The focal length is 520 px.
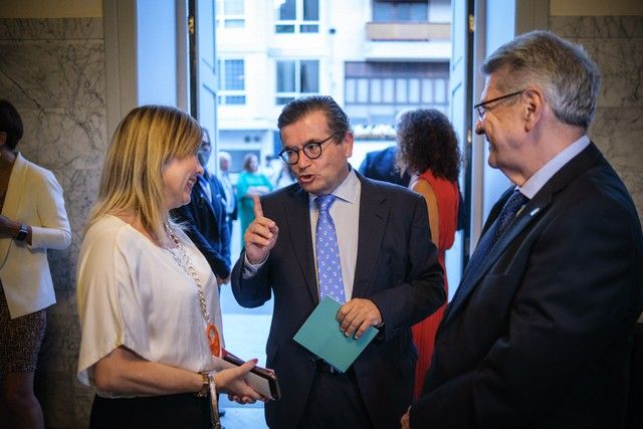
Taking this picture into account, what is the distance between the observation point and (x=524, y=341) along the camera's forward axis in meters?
1.07

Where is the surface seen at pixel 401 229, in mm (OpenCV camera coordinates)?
(275, 52, 1778)

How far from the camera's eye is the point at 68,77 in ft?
9.73

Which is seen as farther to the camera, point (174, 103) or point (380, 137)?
point (380, 137)

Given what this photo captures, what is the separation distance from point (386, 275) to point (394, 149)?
2.14 m

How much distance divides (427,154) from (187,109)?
5.58 ft

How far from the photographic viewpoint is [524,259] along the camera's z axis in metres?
1.14

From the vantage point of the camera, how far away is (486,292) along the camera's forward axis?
119 cm

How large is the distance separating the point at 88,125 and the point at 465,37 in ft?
8.13

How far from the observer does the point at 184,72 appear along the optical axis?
3566mm

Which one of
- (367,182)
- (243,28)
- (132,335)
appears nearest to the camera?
(132,335)

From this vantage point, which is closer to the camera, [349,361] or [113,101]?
[349,361]

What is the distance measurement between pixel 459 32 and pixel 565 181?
2857mm

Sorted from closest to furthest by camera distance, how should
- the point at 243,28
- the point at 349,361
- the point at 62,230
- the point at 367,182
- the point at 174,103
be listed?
the point at 349,361 → the point at 367,182 → the point at 62,230 → the point at 174,103 → the point at 243,28

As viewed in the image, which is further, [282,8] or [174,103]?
[282,8]

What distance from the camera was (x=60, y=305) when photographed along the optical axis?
3.04 metres

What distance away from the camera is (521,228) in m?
1.19

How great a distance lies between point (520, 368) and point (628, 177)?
2.21m

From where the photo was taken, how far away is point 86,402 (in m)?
3.05

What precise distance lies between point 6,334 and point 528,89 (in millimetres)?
2448

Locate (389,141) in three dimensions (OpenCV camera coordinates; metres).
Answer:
(2.25, -2.44, 17.14)

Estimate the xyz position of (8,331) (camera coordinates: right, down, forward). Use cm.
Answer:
(-146, 55, 242)

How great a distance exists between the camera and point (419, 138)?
312cm
